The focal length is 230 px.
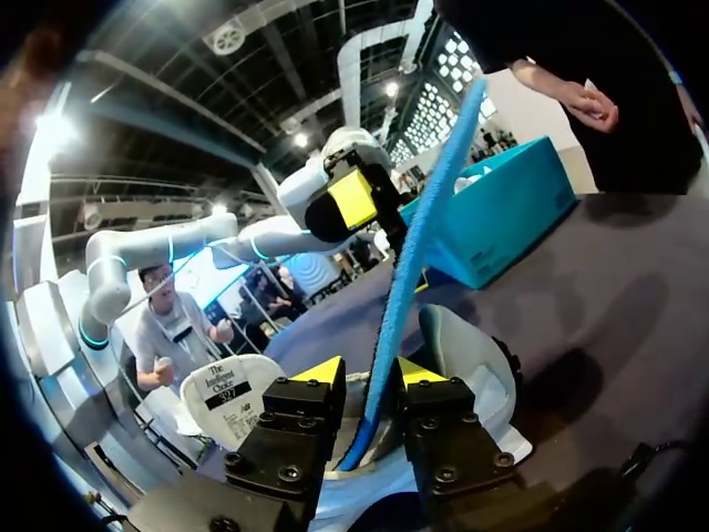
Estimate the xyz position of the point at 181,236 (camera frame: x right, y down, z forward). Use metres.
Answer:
(-0.503, -0.095, 0.466)

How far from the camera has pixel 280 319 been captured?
344.9 cm

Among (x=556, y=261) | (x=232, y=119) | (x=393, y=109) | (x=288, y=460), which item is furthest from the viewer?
(x=393, y=109)

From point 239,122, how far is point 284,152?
1.928 meters

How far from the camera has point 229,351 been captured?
2325 mm

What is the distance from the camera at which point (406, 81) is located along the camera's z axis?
5.654 m

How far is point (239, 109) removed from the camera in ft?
12.741

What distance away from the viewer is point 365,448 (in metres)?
0.086

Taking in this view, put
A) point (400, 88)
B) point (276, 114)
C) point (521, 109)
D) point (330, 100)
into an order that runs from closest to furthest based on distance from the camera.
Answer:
1. point (521, 109)
2. point (276, 114)
3. point (330, 100)
4. point (400, 88)

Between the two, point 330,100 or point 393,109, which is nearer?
point 330,100

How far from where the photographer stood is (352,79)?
4.440 meters

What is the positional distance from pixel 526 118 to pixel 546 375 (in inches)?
242.93

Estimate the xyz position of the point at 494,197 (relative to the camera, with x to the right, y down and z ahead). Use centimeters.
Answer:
(18.1, -10.8, 29.2)

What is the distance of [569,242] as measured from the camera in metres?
0.246

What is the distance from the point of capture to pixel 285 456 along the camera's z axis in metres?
0.050

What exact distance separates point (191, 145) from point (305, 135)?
3608 mm

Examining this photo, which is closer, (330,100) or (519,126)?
(519,126)

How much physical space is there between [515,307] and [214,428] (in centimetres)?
31.0

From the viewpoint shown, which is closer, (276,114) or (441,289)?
(441,289)

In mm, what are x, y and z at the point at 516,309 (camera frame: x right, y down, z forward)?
(171, 44, 232)

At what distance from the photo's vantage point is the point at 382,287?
62.1 centimetres

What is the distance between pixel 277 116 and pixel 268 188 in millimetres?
2185

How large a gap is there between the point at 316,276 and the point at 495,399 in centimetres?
338.2
